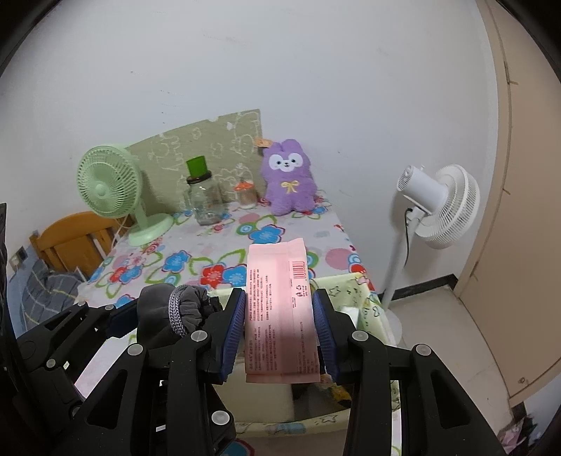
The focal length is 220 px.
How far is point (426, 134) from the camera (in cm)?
56.8
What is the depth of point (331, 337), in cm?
7.7
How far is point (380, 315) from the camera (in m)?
0.18
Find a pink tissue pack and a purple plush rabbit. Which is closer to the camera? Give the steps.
Pink tissue pack: at (281, 339), depth ~ 10.4 cm
Purple plush rabbit: at (285, 167), depth ~ 54.1 cm
Compare the depths: 10.4 < 54.1
Closer: pink tissue pack
